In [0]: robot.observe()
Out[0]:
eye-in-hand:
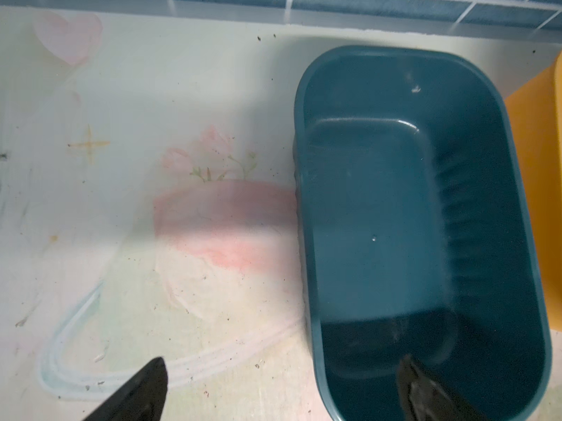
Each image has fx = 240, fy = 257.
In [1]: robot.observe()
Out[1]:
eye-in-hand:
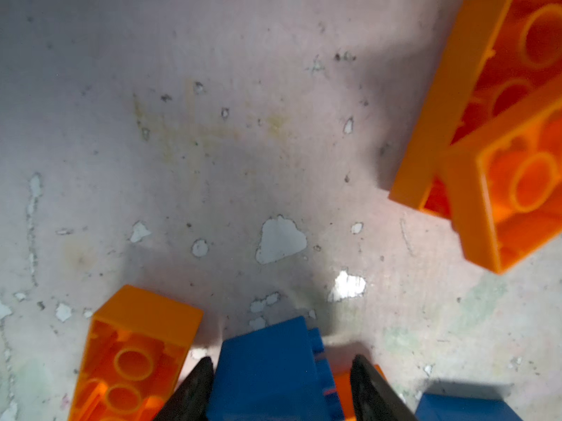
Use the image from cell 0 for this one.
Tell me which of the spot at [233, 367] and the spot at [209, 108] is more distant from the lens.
the spot at [209, 108]

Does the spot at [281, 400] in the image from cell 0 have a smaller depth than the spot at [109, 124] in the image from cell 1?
no

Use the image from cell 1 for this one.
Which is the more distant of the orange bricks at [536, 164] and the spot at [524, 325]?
the spot at [524, 325]

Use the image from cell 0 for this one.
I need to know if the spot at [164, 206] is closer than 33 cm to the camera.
yes

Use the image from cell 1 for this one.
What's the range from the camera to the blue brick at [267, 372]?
8.0 cm

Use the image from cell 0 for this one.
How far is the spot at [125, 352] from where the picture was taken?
17.4 cm

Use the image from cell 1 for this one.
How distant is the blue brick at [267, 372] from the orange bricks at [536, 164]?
9.5 cm

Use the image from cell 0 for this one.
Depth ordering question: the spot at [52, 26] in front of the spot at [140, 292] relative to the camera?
no

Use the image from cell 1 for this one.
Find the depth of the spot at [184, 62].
7.7 cm

